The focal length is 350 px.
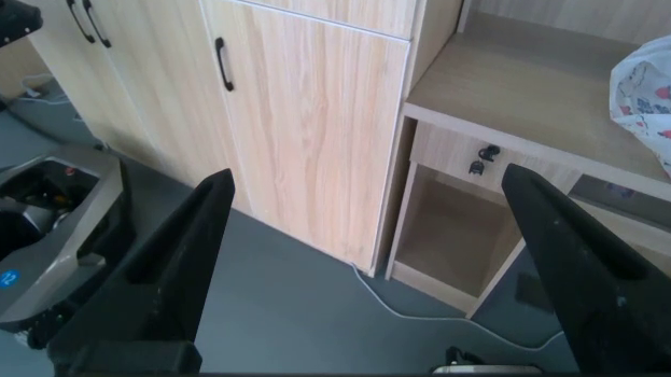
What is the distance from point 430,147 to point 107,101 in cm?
103.4

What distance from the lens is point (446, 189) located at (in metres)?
1.17

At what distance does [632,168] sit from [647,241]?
0.15 m

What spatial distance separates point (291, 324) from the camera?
3.300 ft

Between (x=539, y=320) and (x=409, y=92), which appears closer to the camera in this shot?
(x=409, y=92)

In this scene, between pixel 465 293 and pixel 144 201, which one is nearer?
pixel 465 293

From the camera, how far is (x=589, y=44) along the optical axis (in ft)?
2.48

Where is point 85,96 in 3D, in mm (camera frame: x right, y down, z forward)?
(-825, -304, 1167)

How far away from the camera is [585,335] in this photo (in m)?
0.09

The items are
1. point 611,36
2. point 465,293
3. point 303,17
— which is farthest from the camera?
point 465,293

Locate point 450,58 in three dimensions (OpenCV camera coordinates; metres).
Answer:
(0.231, -0.259, 0.717)

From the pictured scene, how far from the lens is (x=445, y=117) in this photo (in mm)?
599

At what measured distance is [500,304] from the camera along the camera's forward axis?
103.3 cm

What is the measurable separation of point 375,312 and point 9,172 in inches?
45.74

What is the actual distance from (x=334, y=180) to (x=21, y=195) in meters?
0.97

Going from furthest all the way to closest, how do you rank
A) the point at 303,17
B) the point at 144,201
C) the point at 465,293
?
the point at 144,201 → the point at 465,293 → the point at 303,17

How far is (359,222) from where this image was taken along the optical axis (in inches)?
35.40

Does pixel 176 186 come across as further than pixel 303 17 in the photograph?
Yes

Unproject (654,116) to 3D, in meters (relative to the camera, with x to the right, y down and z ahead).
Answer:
(0.445, -0.100, 0.500)

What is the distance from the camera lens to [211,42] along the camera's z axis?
731 millimetres

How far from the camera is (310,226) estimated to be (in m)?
1.02

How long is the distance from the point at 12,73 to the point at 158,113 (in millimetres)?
1149

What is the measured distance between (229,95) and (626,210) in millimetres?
793
